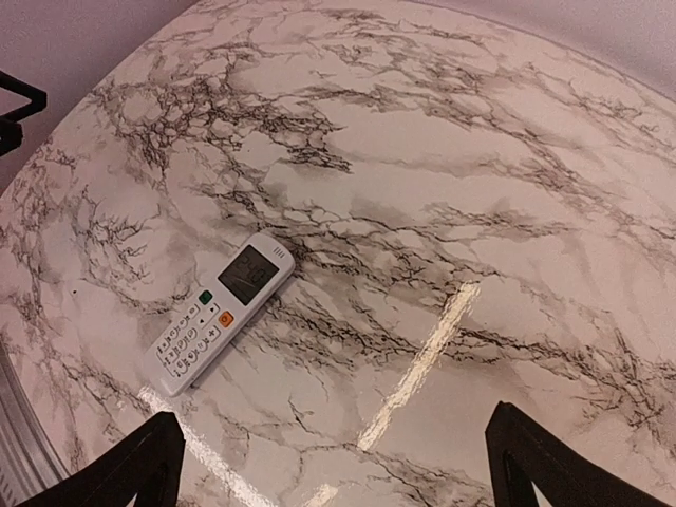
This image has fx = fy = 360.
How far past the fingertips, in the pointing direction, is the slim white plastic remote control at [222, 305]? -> roughly 14.9 cm
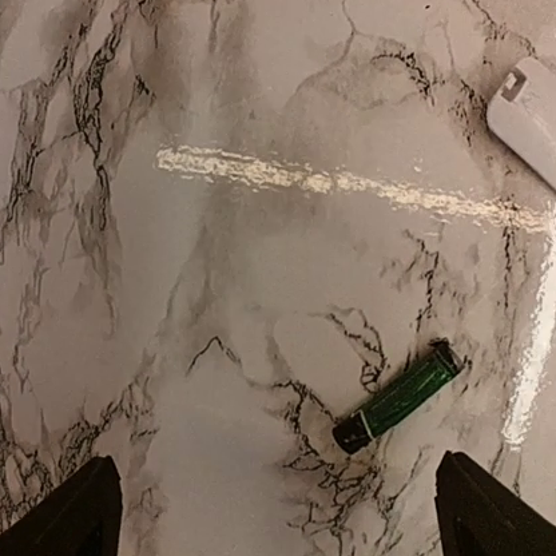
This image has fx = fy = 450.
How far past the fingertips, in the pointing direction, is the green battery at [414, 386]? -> roughly 2.9 cm
